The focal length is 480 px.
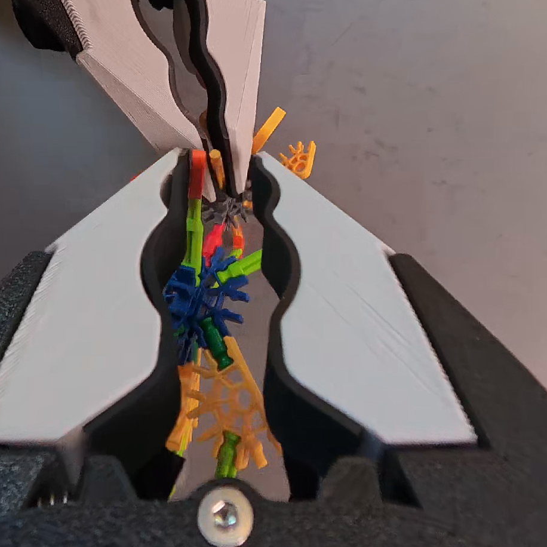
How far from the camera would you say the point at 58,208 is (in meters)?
0.224

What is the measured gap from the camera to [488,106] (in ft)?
0.726

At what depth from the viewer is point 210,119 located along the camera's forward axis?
15.7cm

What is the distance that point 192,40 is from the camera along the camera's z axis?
14.6 centimetres

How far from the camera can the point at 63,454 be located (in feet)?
0.209

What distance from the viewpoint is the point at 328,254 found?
98 millimetres

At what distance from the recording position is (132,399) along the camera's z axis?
2.74 inches

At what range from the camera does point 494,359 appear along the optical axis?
0.081m

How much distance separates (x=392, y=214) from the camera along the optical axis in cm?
21.8
